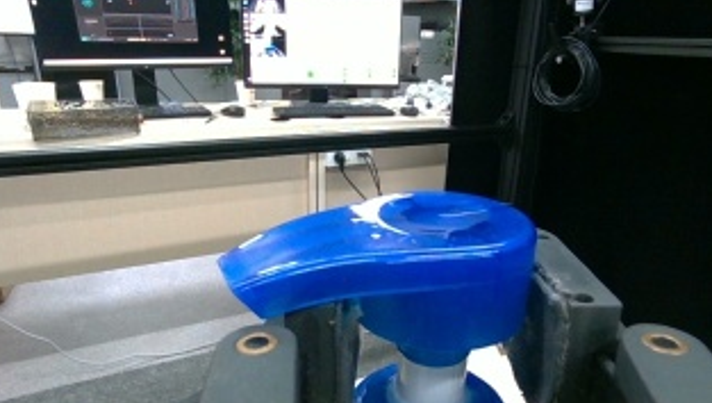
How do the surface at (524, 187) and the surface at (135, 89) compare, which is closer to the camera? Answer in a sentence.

The nearer one is the surface at (524, 187).

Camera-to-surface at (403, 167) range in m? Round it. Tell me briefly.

Approximately 1.8 meters.

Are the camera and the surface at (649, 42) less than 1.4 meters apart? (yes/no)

Yes.

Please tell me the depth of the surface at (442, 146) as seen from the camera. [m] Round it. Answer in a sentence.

I'd say 1.9 meters.

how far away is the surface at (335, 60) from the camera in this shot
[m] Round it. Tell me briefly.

Maybe 1.9 meters.

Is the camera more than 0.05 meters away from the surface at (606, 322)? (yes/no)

Yes.

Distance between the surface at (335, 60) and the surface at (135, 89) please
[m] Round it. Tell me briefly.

Around 0.7 meters, point to point.

